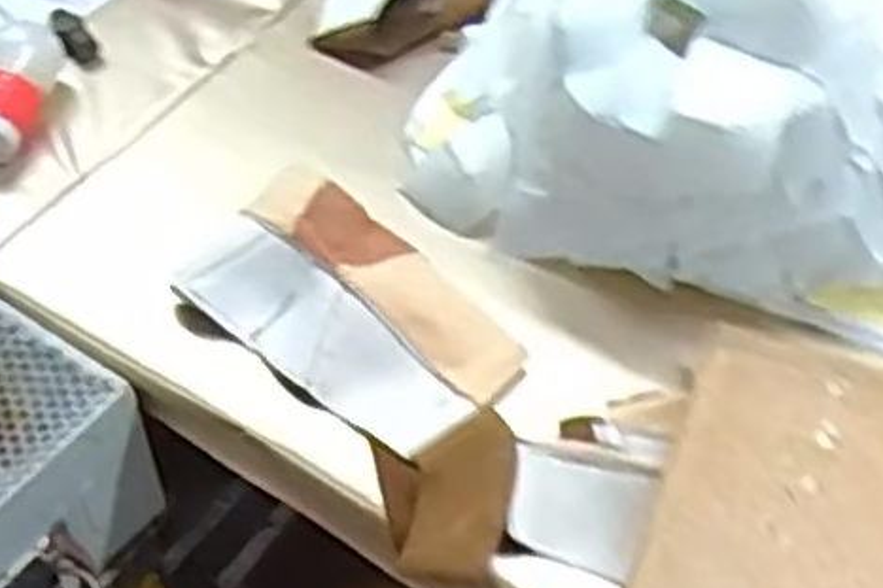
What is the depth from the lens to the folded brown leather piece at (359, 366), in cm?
86.2
